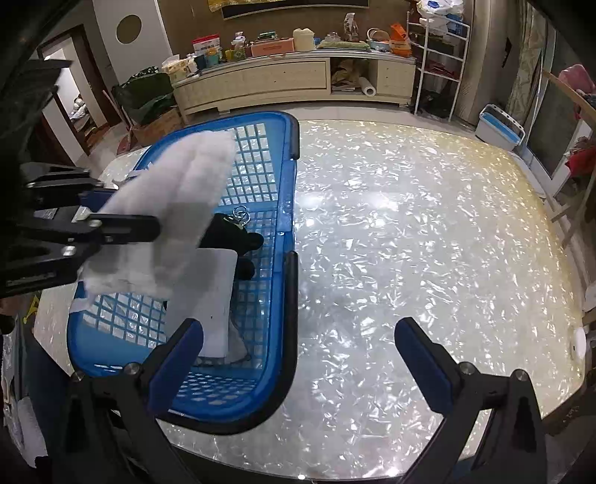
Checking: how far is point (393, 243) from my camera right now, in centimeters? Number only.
27.0
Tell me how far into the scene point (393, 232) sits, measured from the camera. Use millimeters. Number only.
278
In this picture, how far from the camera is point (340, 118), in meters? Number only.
1.232
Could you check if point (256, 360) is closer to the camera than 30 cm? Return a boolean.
true
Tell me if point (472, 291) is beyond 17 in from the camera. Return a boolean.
false
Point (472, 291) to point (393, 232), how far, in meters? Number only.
0.134
